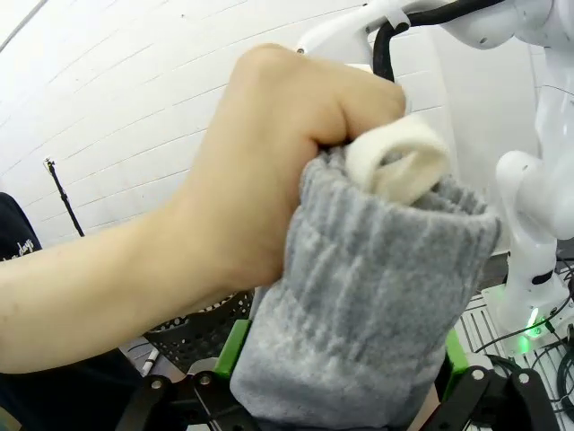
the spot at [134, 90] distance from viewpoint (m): 1.67
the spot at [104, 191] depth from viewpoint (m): 2.01
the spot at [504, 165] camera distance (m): 0.56
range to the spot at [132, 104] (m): 1.71
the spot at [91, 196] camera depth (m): 2.05
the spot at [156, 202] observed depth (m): 1.98
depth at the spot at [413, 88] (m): 1.42
